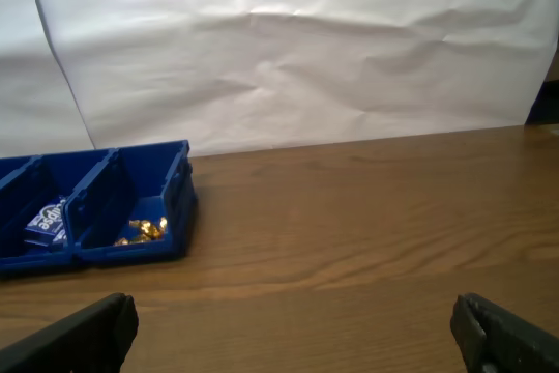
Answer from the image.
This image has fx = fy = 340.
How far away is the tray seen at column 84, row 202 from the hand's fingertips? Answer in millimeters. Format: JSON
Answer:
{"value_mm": 338}
